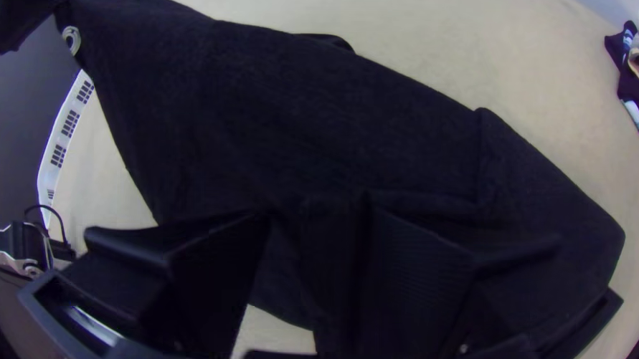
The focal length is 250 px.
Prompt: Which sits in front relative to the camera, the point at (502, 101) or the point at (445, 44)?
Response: The point at (502, 101).

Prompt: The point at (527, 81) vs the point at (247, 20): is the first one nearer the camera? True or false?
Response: True.

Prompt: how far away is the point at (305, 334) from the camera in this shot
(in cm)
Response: About 14.8 cm.

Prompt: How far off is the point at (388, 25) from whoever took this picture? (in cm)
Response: About 19.9 cm.

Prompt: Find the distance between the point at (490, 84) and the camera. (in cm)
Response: About 15.8 cm.

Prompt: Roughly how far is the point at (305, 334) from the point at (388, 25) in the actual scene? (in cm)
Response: About 27.4 cm.

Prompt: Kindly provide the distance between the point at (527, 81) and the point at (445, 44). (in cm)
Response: About 8.8 cm.

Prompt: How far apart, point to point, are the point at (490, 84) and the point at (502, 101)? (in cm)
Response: About 1.8 cm.

